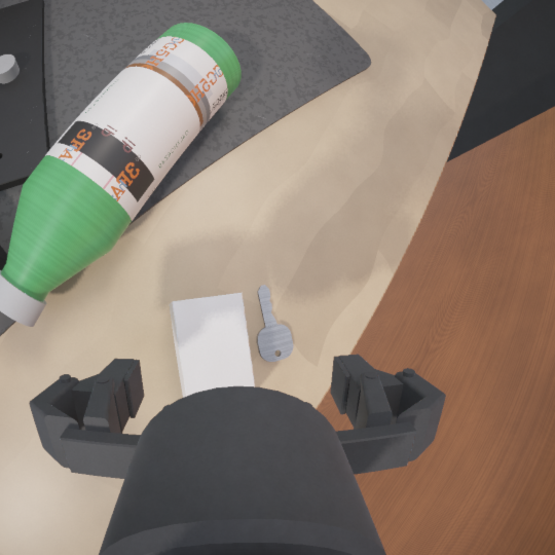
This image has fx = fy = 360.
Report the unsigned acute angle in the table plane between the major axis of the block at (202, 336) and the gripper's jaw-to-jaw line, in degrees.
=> 83
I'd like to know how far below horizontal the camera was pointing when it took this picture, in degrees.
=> 69
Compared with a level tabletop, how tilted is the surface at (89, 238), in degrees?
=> 55
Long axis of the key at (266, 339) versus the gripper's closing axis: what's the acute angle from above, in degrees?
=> 78
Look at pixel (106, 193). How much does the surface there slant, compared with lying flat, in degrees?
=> 36
